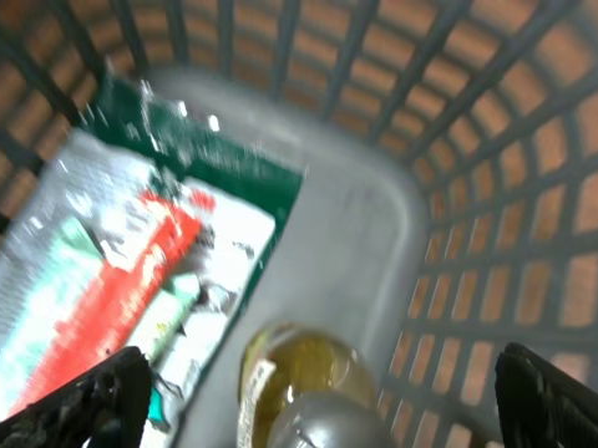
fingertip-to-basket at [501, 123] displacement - right by 8.7 cm, up by 2.8 cm, forward by 13.3 cm
